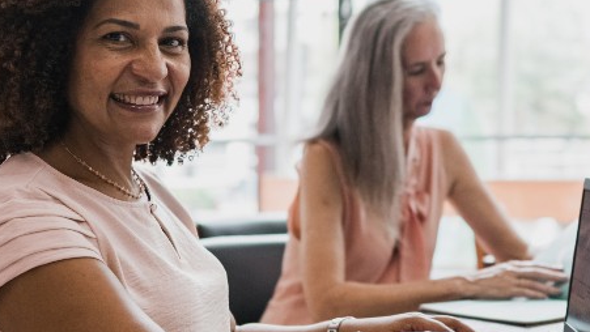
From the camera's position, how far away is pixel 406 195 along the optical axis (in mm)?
2541

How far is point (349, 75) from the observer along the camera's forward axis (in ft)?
8.26

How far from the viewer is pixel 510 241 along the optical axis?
2.69m

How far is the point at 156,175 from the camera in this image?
1.67 meters

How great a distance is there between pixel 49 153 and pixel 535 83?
15.8 feet

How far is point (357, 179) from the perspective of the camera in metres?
2.41

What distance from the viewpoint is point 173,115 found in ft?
5.64

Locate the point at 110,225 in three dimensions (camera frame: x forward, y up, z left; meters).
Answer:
(1.32, -0.08, 0.24)

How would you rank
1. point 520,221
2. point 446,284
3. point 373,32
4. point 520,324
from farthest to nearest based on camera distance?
point 520,221, point 373,32, point 446,284, point 520,324

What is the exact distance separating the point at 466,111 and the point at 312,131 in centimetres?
358

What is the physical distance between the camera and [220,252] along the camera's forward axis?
7.29 feet

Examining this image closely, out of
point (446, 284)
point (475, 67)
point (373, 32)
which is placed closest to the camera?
point (446, 284)

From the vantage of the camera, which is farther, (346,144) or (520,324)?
(346,144)

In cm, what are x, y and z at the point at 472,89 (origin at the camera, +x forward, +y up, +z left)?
(605, 48, -112)

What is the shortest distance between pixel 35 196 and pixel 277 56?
5092 mm

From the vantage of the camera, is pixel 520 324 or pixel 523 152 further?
pixel 523 152

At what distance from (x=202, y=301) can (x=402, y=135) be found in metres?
1.23

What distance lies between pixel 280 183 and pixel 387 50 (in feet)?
11.1

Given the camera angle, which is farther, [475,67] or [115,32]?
[475,67]

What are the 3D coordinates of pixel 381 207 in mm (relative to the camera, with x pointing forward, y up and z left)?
(2429, -103, -216)

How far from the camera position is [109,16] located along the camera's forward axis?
1.38 m

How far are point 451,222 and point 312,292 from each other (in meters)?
3.18

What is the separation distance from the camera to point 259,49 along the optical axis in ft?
20.2
